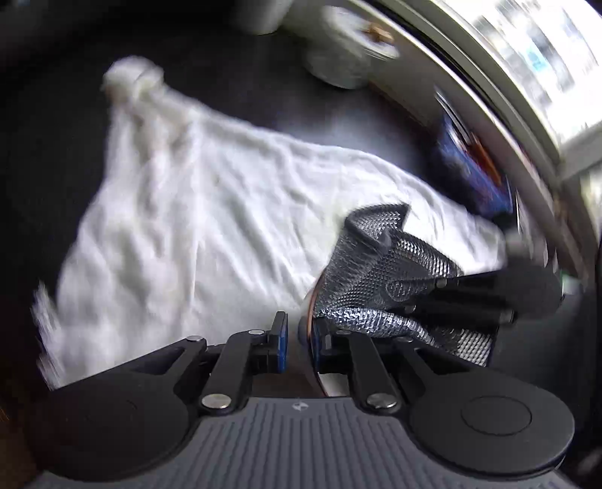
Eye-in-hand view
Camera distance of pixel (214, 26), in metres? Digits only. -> 0.274
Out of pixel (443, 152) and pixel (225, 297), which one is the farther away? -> pixel (443, 152)
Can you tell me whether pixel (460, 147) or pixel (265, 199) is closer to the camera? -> pixel (265, 199)
